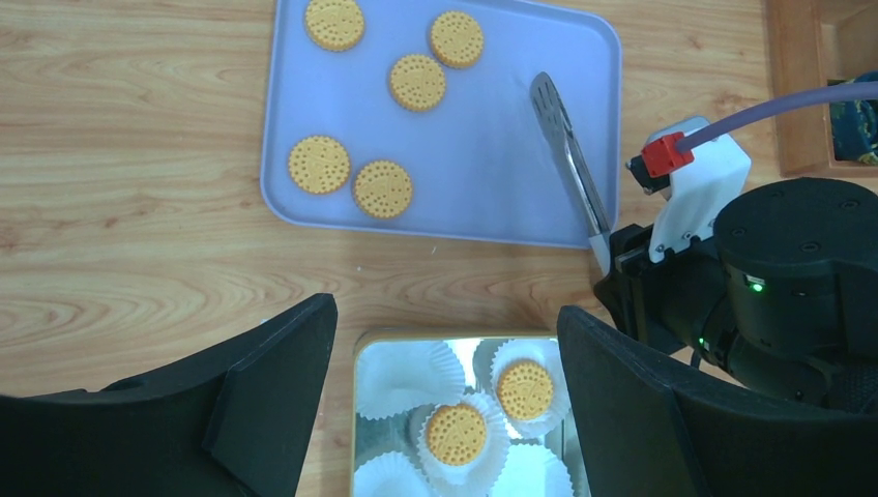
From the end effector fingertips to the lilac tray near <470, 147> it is 26.8 centimeters.
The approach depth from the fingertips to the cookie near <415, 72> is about 27.9 centimeters.
